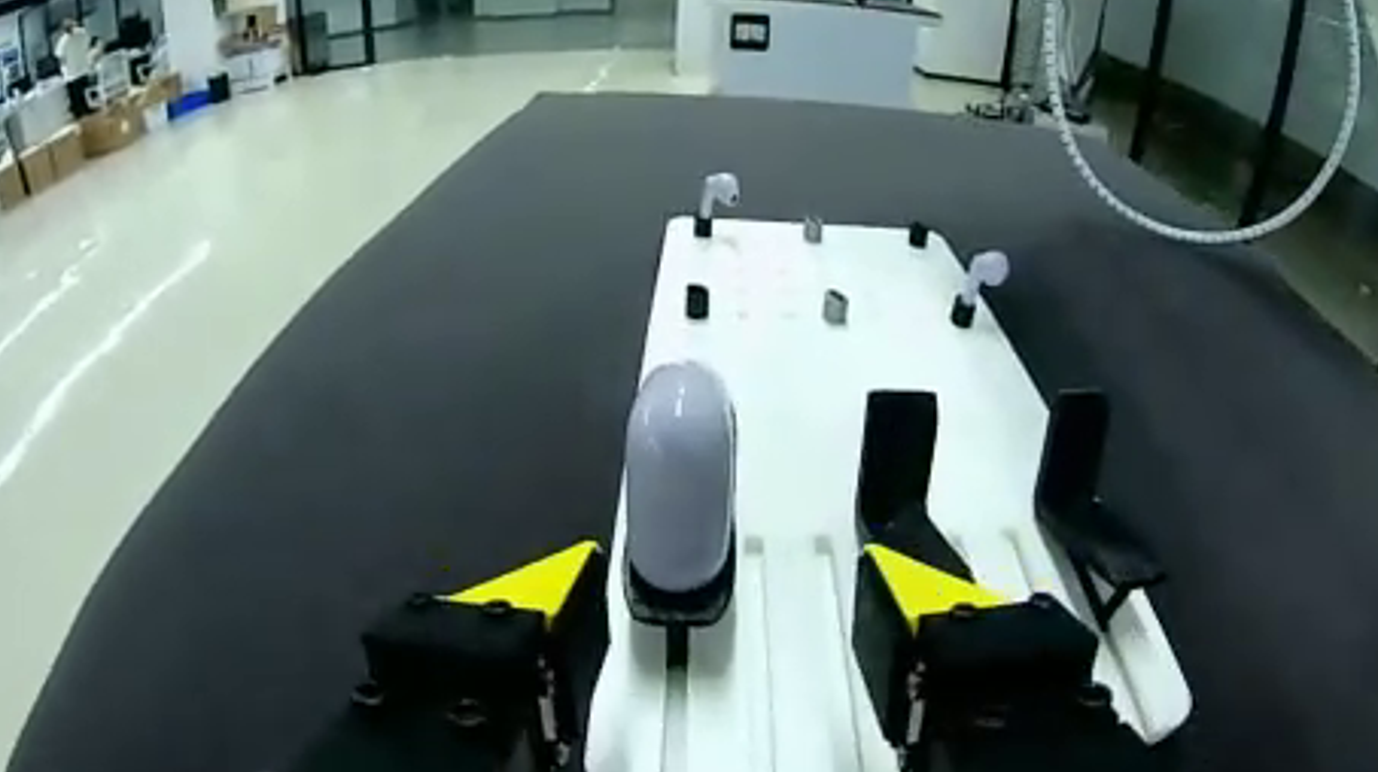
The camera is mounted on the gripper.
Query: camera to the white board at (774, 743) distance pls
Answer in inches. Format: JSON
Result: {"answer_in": 4.7}
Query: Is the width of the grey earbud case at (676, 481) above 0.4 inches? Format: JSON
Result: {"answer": true}
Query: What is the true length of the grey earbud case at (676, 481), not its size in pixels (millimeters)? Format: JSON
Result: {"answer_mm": 50}
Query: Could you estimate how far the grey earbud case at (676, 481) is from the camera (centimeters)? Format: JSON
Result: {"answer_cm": 12.8}
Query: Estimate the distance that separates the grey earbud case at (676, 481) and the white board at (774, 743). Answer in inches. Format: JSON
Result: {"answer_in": 2.6}
